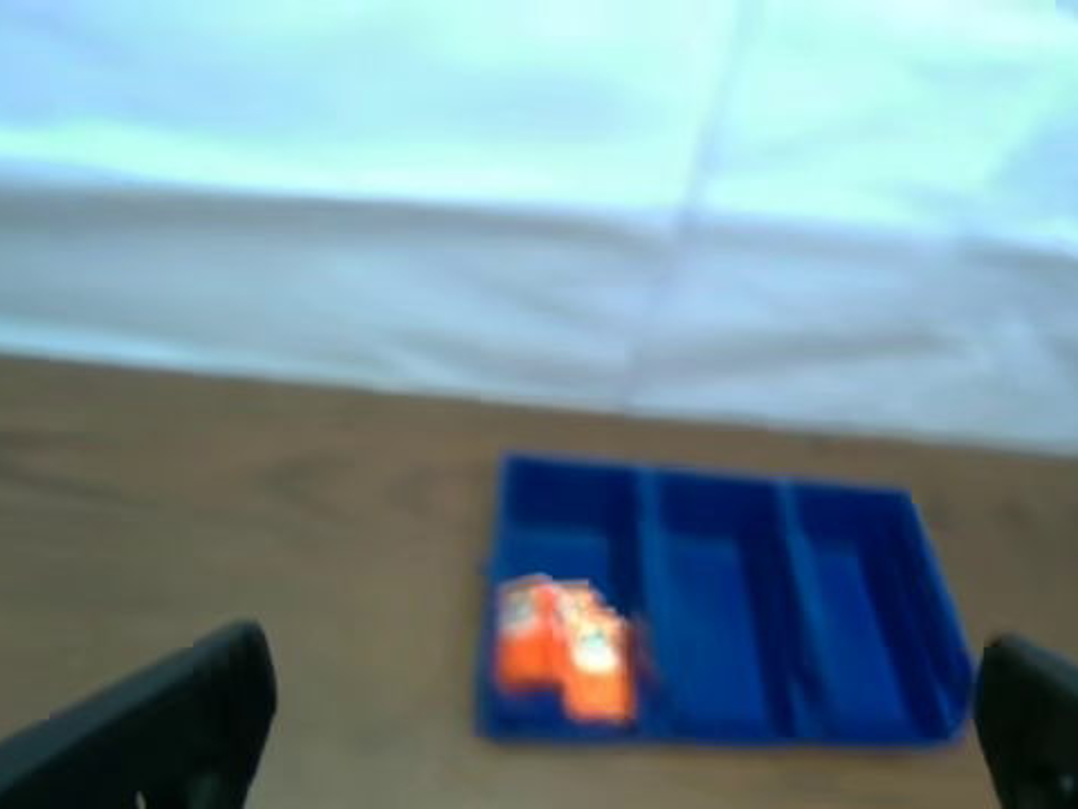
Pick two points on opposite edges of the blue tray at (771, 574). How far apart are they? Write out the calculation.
Physical size ≈ 17.5 cm
Edges: (721, 741), (733, 476)
Size in the image = √((733 − 721)² + (741 − 476)²) = 265 px
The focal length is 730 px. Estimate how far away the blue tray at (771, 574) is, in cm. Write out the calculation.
Depth = focal length × physical size / size in the image = 730 × 17.5 / 265 = 48.2 cm
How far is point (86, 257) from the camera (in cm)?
50.0
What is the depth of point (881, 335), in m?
0.584
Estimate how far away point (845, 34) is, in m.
0.415
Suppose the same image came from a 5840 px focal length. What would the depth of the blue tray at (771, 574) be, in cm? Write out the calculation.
Depth = focal length × physical size / size in the image = 5840 × 17.5 / 265 = 385.7 cm
